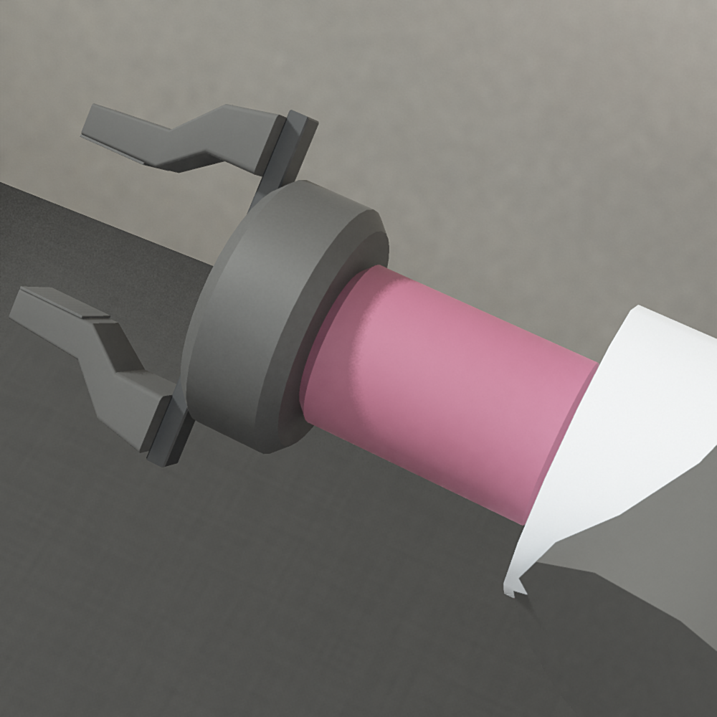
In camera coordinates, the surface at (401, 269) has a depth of 0.587 metres.
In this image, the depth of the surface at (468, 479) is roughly 0.371 metres.
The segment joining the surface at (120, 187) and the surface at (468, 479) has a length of 0.315 metres.
